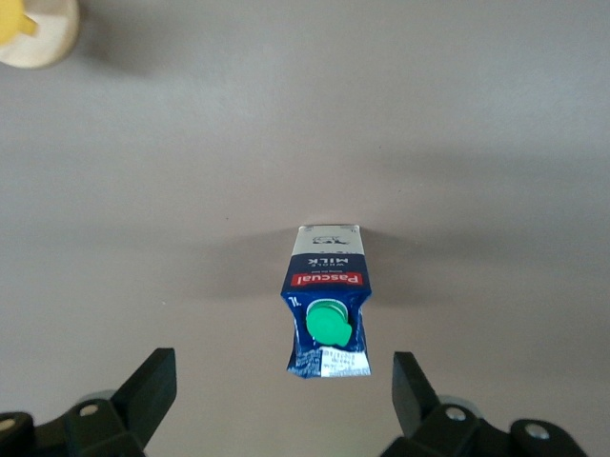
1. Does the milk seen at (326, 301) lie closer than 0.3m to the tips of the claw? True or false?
True
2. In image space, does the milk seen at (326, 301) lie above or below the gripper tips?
Above
